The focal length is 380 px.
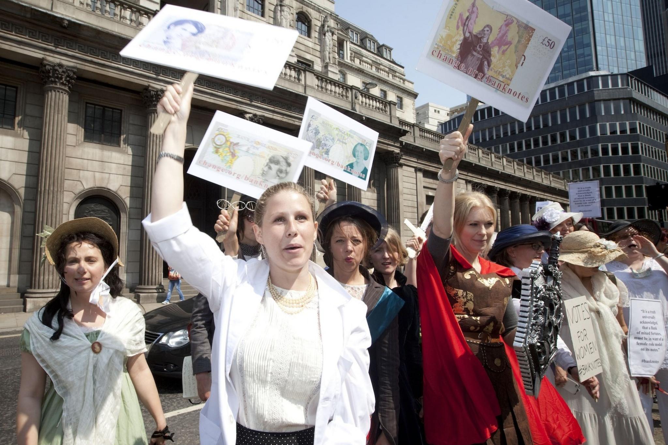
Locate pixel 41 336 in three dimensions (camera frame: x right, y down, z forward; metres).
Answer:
(-1.58, 0.61, 2.05)

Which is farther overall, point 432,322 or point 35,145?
point 35,145

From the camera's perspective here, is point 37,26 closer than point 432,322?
No

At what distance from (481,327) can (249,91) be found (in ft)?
50.3

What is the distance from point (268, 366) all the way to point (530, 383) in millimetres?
1597

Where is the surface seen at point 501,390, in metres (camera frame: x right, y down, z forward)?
(1.01, 1.02, 2.30)

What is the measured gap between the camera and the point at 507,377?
2316mm

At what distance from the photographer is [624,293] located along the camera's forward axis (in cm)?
355

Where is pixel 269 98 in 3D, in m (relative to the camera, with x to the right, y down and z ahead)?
(-2.73, -5.30, 16.17)

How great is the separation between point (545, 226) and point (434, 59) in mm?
2846

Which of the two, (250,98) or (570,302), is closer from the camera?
(570,302)

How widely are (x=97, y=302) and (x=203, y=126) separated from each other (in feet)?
48.0

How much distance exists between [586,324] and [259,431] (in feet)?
7.57

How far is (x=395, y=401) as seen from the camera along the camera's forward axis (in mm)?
2174

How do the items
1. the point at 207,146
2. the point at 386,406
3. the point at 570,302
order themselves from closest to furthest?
the point at 386,406
the point at 570,302
the point at 207,146

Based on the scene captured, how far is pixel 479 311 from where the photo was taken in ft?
7.88

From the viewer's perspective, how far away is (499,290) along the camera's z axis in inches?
96.7

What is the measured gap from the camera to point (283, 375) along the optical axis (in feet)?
5.13

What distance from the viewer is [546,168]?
2315 inches

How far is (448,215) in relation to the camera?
7.54 feet

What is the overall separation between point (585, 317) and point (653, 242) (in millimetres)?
2394

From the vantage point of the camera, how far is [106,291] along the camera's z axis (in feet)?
7.35

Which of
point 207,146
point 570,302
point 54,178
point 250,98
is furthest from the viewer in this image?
point 250,98
